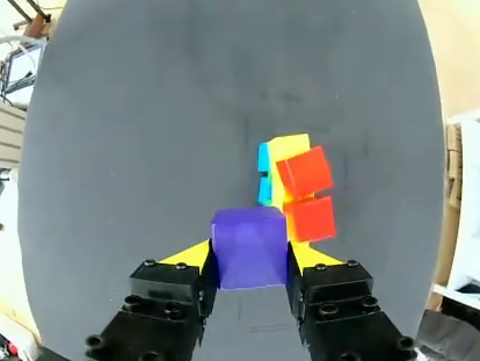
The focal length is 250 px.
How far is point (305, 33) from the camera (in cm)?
31.7
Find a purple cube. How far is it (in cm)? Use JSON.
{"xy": [249, 247], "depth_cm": 9.6}
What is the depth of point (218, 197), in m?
0.275
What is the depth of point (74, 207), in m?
0.240
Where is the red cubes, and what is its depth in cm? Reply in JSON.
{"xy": [307, 190], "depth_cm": 17.1}
